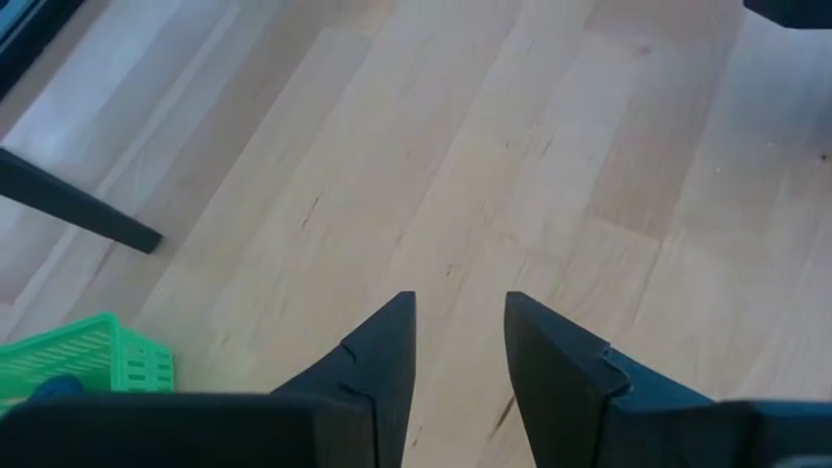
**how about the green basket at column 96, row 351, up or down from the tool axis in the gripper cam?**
down

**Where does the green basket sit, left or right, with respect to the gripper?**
left

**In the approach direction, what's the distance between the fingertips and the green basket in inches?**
4.1 inches

